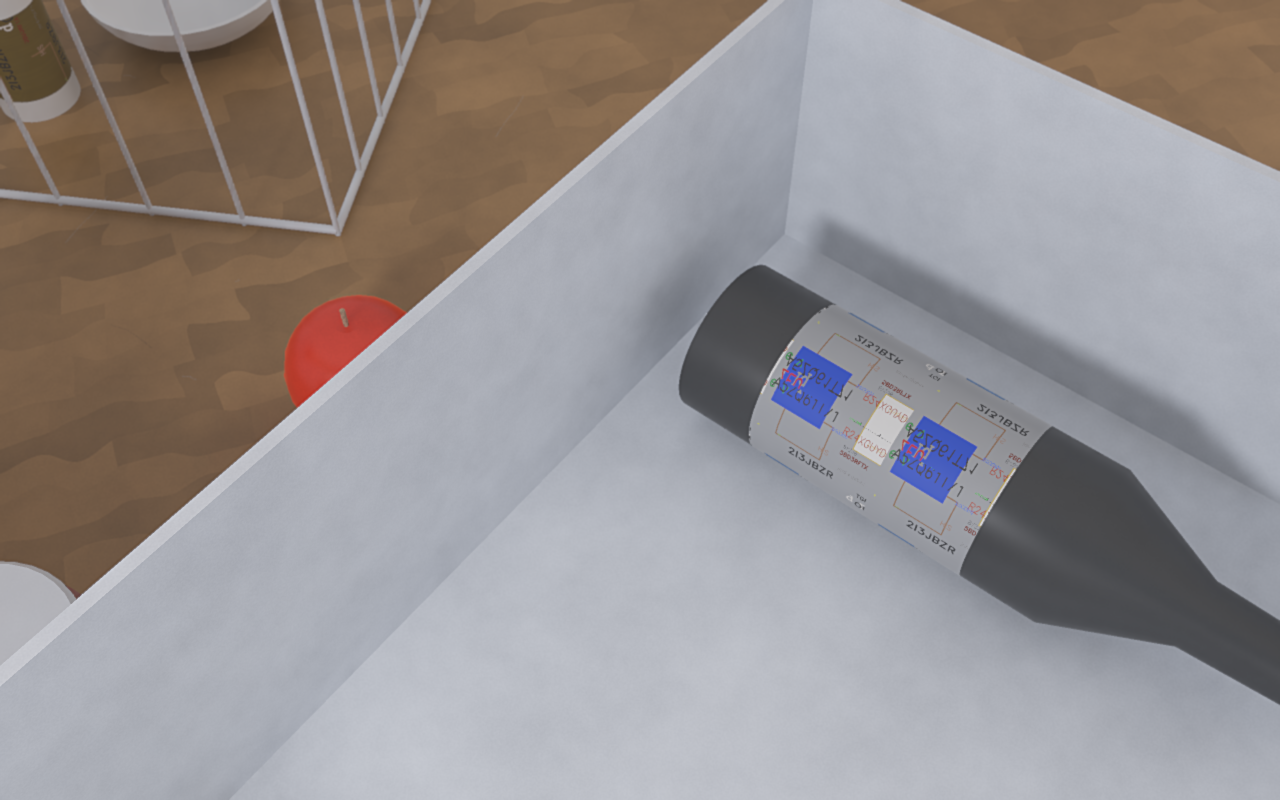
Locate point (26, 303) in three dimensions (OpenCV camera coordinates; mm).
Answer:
(-323, -51, 692)

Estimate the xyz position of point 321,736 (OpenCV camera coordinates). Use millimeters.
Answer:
(-133, 140, 548)

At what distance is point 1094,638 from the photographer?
1.878 ft

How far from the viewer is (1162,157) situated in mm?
528

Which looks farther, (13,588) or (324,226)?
(324,226)

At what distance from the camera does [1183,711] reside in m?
0.553

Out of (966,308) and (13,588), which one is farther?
(966,308)

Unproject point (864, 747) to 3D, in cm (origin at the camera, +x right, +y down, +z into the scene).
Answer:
(9.3, 14.4, 54.4)

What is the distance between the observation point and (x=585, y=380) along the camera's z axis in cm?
60.3

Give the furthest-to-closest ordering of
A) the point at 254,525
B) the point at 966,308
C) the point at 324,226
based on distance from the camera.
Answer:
the point at 324,226 → the point at 966,308 → the point at 254,525

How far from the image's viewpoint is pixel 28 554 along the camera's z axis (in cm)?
60.3

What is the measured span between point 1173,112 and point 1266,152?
0.186 feet

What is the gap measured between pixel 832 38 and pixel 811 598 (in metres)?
0.254

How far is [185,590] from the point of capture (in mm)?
433

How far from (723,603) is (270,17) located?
0.495 meters

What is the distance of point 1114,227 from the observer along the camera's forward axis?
56.7 centimetres

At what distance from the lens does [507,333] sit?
52.1 centimetres

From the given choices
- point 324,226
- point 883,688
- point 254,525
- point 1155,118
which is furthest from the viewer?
point 324,226

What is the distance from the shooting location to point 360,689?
560 millimetres

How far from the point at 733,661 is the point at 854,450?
105 millimetres

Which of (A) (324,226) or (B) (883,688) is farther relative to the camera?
(A) (324,226)

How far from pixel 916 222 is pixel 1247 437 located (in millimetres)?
181

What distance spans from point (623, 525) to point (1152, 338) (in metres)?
0.255
